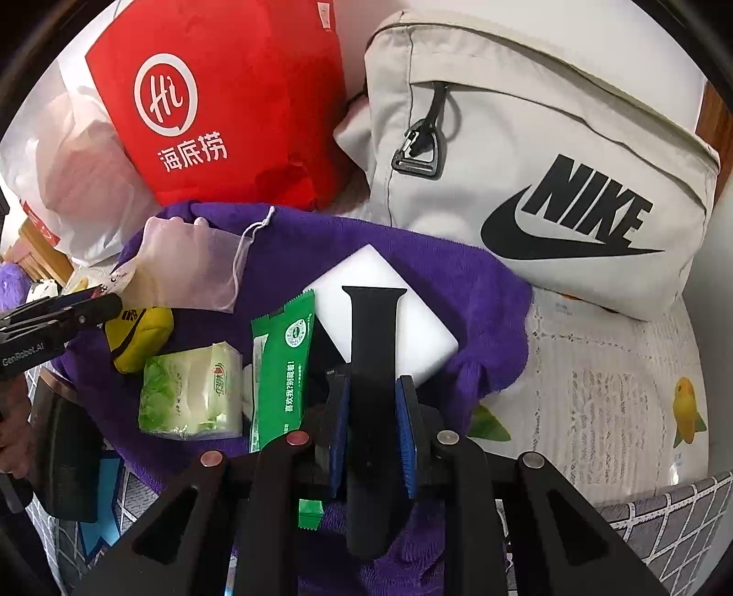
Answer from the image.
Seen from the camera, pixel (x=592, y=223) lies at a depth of 13 cm.
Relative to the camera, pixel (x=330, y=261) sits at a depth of 20 cm.
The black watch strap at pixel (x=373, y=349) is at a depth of 13 cm.
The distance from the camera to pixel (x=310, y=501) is 10 cm.
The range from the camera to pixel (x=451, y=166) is 15 cm.
